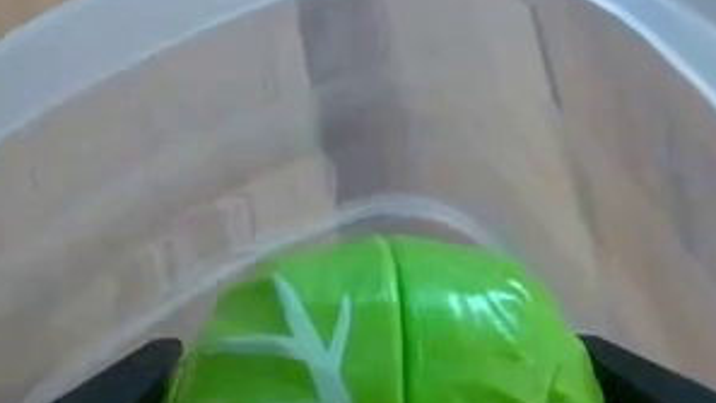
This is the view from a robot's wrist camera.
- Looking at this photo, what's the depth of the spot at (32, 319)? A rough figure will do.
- approx. 5 in
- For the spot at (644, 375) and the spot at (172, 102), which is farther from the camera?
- the spot at (172, 102)
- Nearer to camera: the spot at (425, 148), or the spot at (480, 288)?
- the spot at (480, 288)
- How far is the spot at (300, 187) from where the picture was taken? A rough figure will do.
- approx. 6 in
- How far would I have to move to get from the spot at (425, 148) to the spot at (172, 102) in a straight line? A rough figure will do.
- approx. 2 in
